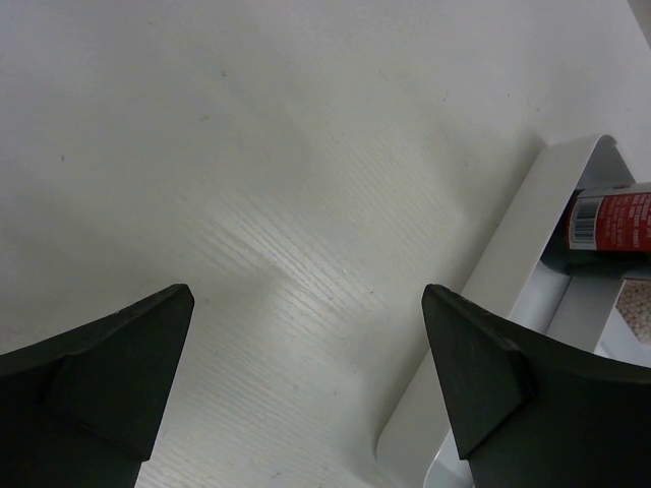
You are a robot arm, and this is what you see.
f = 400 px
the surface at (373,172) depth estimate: 0.232 m
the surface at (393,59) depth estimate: 0.237 m
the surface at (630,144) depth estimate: 0.362 m
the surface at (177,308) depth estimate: 0.138 m
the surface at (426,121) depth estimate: 0.250 m
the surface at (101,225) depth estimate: 0.168 m
